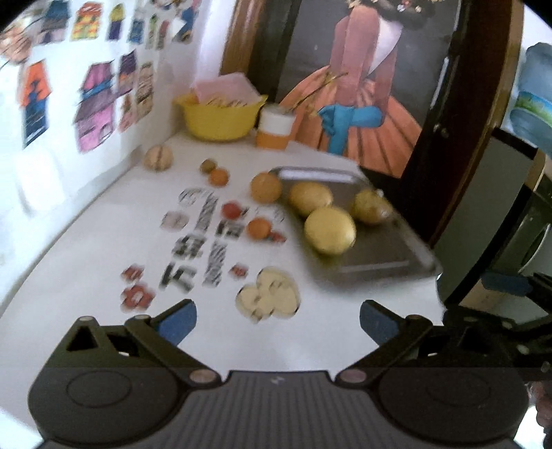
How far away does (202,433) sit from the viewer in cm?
3.7

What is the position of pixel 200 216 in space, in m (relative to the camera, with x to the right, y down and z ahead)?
(-0.099, -0.030, 0.318)

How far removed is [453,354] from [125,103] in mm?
415

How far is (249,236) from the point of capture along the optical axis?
303 mm

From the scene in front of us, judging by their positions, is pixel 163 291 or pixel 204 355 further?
pixel 163 291

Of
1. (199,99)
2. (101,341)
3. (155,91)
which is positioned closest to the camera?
(101,341)

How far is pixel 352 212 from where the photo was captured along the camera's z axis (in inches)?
15.29

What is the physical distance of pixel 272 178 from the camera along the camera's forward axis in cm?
36.8

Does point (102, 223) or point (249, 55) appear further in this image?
point (249, 55)

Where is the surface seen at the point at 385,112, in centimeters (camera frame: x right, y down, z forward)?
(40.5, -47.6, 82.4)

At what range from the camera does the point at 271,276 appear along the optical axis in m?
0.26

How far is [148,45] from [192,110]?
0.20m

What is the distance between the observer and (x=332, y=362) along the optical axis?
0.20 meters

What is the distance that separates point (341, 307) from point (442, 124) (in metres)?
0.99

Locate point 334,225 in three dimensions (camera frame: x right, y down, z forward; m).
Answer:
(0.065, -0.016, 0.291)

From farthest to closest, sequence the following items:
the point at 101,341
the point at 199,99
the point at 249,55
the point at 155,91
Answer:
1. the point at 249,55
2. the point at 199,99
3. the point at 155,91
4. the point at 101,341

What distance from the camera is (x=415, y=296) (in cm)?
28.5

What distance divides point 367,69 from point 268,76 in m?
0.36

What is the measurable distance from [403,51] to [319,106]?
1.334 ft

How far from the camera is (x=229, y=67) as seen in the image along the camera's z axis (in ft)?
1.85

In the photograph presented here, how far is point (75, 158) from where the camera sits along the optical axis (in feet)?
0.70

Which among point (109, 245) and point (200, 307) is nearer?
point (200, 307)

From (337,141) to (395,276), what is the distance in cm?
74.5
